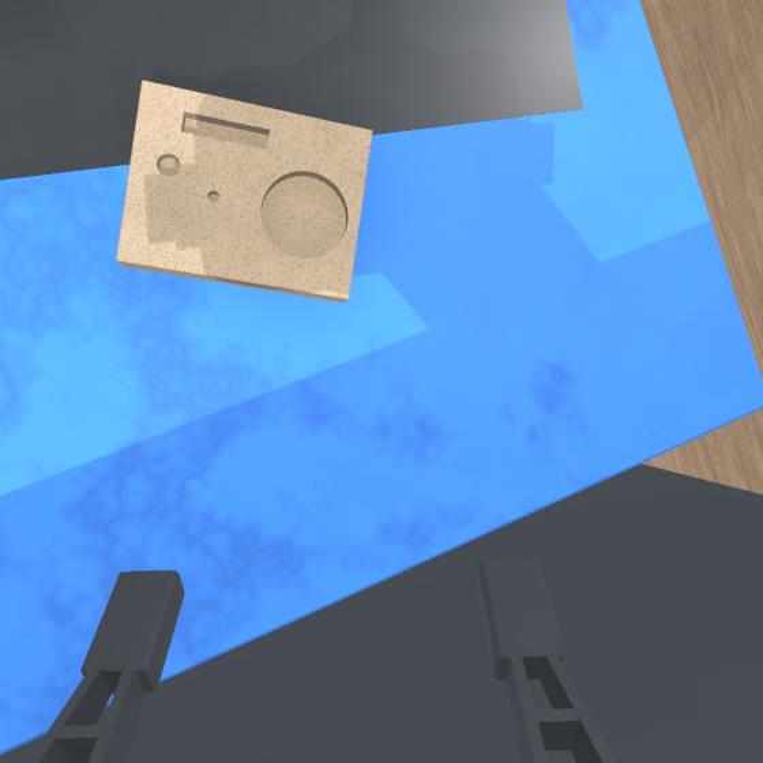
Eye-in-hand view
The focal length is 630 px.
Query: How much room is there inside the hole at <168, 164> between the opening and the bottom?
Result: Approximately 5 mm.
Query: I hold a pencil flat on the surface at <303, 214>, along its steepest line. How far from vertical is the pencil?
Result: Approximately 90°.
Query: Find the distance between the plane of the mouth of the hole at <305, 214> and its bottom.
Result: Approximately 7 mm.
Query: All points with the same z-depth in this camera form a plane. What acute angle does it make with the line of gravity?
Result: Approximately 79°.
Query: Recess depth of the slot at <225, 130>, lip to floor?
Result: Approximately 7 mm.
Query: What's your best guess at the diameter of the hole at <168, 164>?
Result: Approximately 9 mm.
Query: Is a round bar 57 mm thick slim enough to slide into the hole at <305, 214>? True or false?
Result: False.
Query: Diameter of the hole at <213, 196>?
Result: Approximately 5 mm.
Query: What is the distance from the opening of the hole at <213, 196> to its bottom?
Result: Approximately 4 mm.
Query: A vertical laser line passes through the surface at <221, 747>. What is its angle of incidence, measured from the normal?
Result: Approximately 90°.
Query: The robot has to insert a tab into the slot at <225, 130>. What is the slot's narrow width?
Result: Approximately 8 mm.
